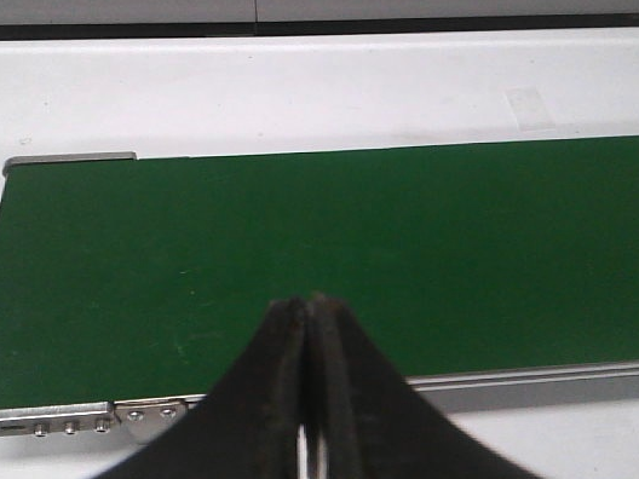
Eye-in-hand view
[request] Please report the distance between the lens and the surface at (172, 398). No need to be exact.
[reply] 29 cm
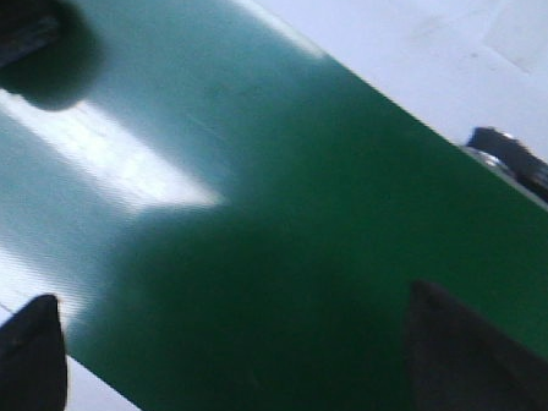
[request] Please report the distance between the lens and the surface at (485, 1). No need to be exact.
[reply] 32 cm
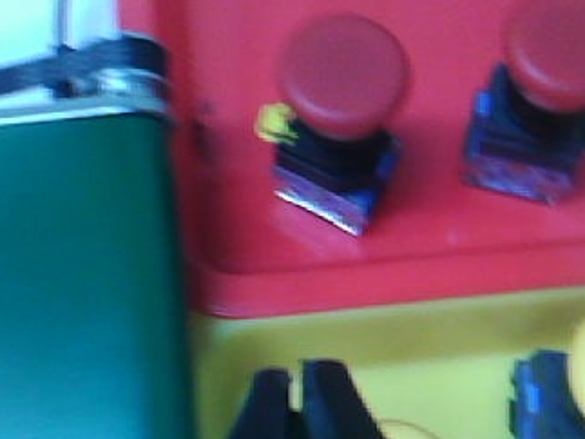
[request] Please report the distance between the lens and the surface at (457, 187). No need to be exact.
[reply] 32 cm
